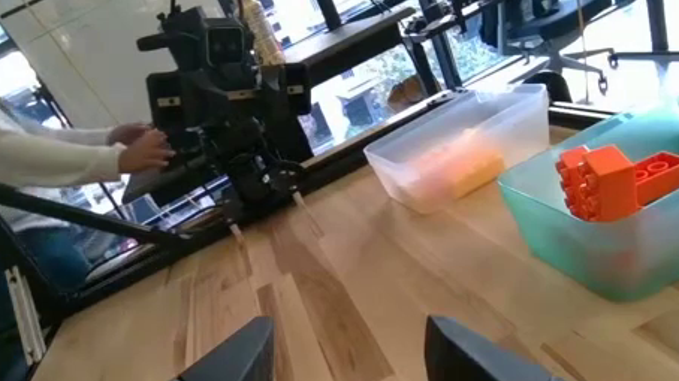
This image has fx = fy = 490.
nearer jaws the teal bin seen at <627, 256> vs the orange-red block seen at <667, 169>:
teal bin
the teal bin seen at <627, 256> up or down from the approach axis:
down
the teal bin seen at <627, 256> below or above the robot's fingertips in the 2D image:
above
